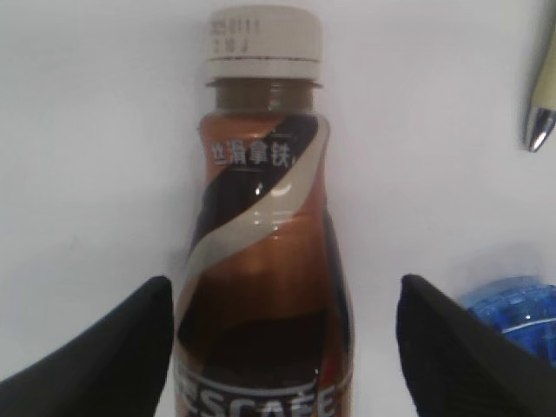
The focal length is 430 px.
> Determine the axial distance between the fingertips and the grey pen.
~1.8 in
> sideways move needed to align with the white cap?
Left by 0.3 in
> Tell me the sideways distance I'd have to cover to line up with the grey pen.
Right by 3.5 in
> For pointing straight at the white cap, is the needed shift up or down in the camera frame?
Up
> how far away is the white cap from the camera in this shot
~4.2 in
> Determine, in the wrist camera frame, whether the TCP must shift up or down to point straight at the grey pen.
Up
